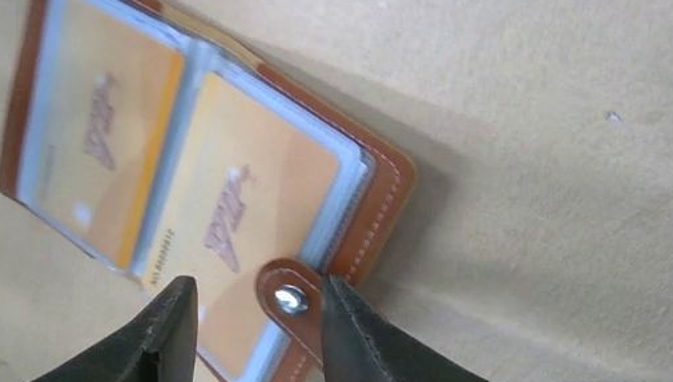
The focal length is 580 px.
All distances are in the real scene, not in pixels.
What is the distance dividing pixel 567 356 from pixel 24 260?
0.225 meters

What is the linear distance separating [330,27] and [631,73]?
2.95 inches

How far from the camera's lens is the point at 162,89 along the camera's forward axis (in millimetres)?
182

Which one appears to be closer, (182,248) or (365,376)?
(365,376)

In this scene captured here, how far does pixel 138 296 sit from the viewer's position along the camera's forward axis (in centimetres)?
22.5

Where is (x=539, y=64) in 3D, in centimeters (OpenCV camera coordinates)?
(4.8, -3.0, 14.7)

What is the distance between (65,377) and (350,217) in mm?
97

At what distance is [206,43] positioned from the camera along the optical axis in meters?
0.176

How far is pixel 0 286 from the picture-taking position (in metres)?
0.264

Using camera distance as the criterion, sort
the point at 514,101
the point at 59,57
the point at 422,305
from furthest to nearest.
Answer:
the point at 59,57 > the point at 422,305 > the point at 514,101

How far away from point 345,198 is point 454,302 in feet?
0.146

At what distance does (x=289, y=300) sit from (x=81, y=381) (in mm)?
95

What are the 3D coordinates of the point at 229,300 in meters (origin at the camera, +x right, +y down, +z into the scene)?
(-0.036, 0.036, 0.188)

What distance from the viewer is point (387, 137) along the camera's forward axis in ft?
0.546

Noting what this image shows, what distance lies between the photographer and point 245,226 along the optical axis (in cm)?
17.9

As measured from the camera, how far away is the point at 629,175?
5.73 inches

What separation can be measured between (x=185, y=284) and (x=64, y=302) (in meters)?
0.145

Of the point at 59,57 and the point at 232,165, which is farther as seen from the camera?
the point at 59,57

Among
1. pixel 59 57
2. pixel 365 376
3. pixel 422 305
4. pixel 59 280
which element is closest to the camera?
pixel 365 376

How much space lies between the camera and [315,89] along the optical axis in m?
0.172

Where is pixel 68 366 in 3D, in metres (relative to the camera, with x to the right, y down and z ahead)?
(-0.042, 0.027, 0.084)

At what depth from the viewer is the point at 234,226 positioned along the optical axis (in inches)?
7.11

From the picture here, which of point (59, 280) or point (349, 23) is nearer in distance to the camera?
point (349, 23)
